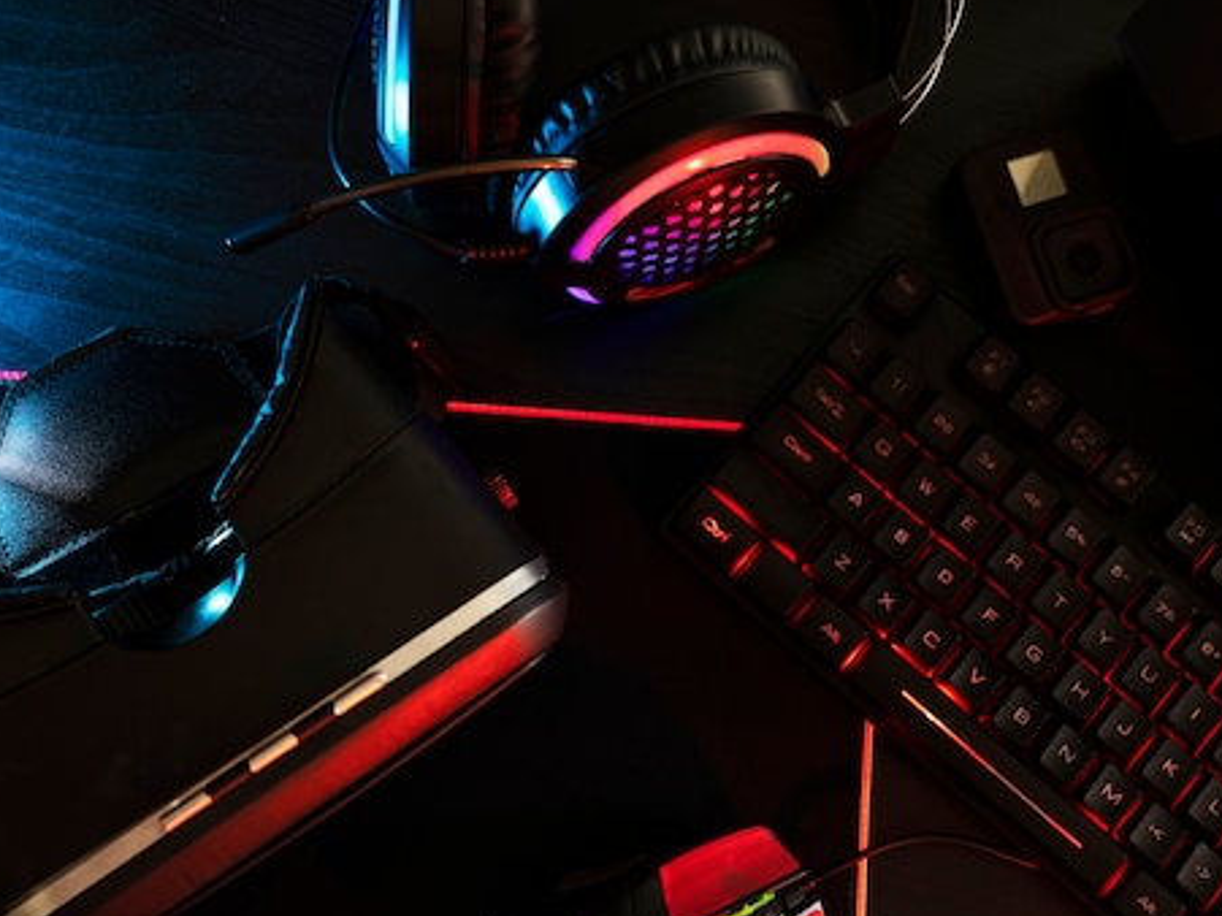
Could you estimate how far the point at (1068, 573) is from the camera?
A: 33.5cm
B: 16.3cm
C: 68.9cm
C
Could you estimate how far the point at (1093, 134) is from the camera?
A: 40.7cm
B: 74.3cm
B
what depth is the headset ear cup located at (676, 163) at
A: 61.5cm
B: 205.8cm
C: 376.5cm
D: 112.5cm
A
Camera distance of the mouse red accent located at (722, 873)?
A: 65.3cm
B: 128.7cm
C: 33.1cm
D: 16.8cm
A
Where along the depth axis is the point at (1033, 415), counting from the camera?
A: 33.0cm
B: 145.4cm
C: 69.3cm
C
From the camera, how far is the spacebar key located at (987, 765)?
A: 38.6cm
B: 68.0cm
B
How far back from the lens is the point at (629, 827)?
A: 68.9cm
B: 36.8cm
A
